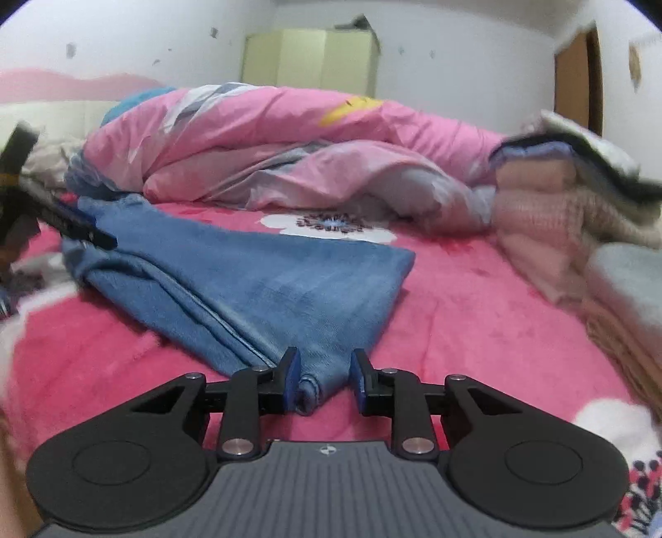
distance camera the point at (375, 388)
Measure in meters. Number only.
0.096
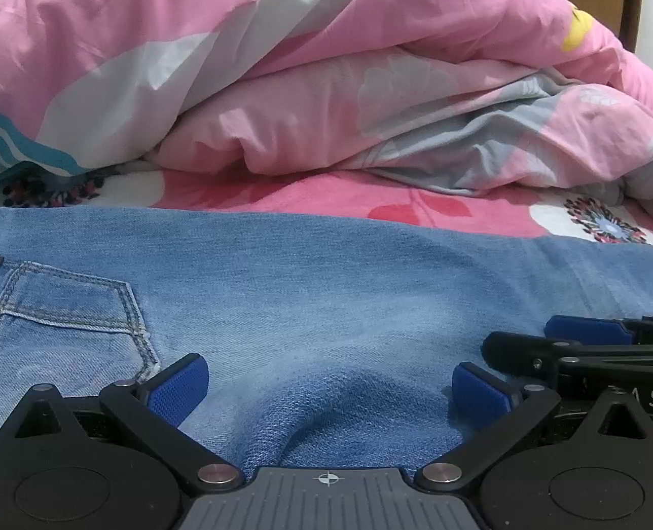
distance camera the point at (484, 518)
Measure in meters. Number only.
0.047
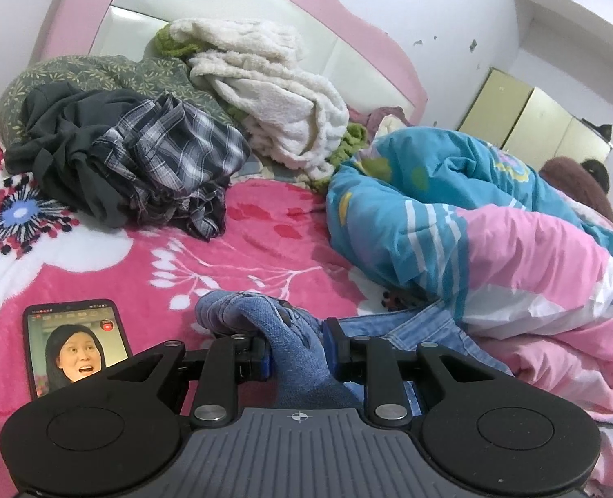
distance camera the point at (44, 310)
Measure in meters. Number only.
0.145
